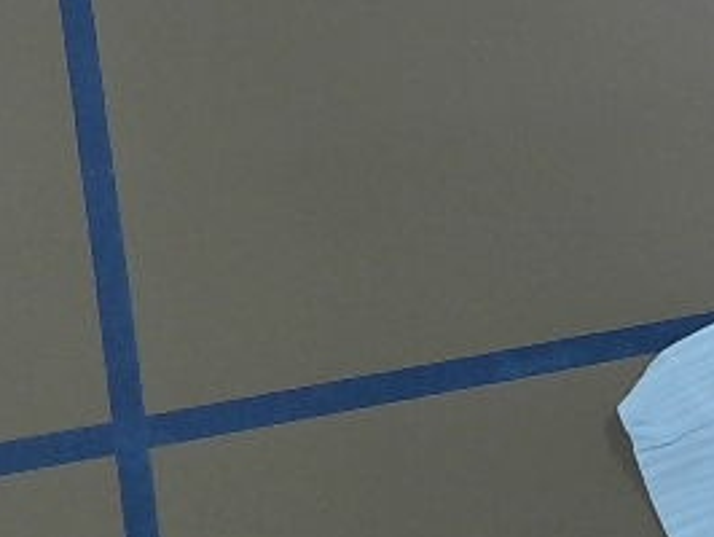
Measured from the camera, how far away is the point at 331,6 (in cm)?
41.9

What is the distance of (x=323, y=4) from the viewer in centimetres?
41.9

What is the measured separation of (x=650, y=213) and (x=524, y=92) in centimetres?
5.9

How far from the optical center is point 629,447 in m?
0.40

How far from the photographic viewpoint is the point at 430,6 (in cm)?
41.9

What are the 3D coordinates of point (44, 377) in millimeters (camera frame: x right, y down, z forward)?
(-95, 33, 404)

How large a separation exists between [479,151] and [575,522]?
4.88 inches

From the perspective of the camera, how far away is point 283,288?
407 millimetres

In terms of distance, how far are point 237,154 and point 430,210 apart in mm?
65

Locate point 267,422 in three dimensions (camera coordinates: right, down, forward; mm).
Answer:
(-27, 48, 402)

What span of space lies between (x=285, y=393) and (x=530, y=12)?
0.494 ft

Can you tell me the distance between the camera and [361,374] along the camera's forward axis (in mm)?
404

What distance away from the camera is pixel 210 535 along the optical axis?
398mm

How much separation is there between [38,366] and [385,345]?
0.347 feet

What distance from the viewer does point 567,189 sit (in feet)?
1.35

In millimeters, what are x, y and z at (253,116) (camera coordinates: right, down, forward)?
(-33, -50, 414)

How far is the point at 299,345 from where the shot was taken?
0.41 metres

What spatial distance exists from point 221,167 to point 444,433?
111 millimetres
